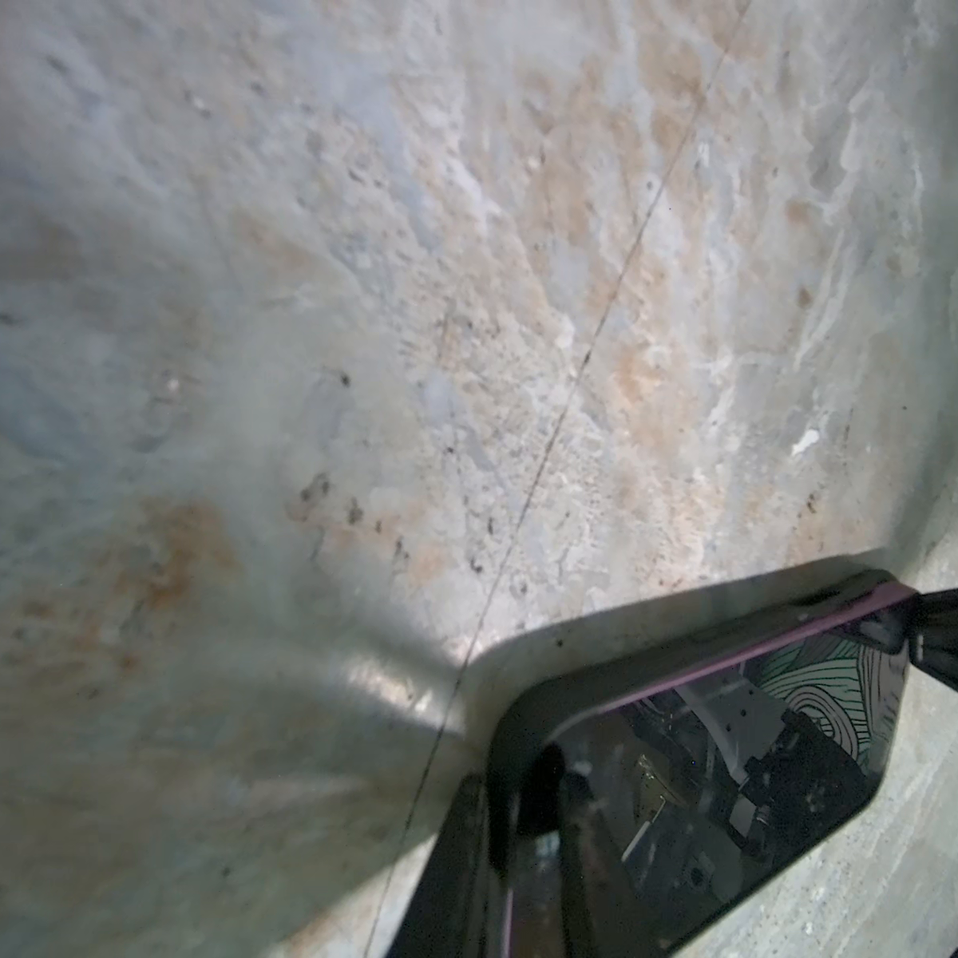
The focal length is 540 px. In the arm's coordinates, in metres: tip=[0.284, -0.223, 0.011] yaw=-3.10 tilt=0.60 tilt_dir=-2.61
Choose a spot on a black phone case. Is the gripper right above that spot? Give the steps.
Black phone case: pixel (516, 722)
Spot straight below the gripper: (516, 804)
Error right in the image ≈ 0.002 m
Error up in the image ≈ 0.012 m
Image right, in the arm's axes = (cos(yaw), sin(yaw)) = (cos(-3.10), sin(-3.10)) = (-0.999, -0.042)
Image up, in the arm's axes = (-sin(yaw), cos(yaw)) = (0.042, -0.999)
Move = error right · image right + error up · image up = 0.002 · (-0.999, -0.042) + 0.012 · (0.042, -0.999) = (-0.001, -0.012) m
Target = tip + move = (0.284, -0.223) + (-0.001, -0.012) = (0.283, -0.235) m
Distance to move = √((-0.001)² + (-0.012)²) = 0.012 m
Lined up (within 0.02 m)? 0.012 < 0.02, so yes
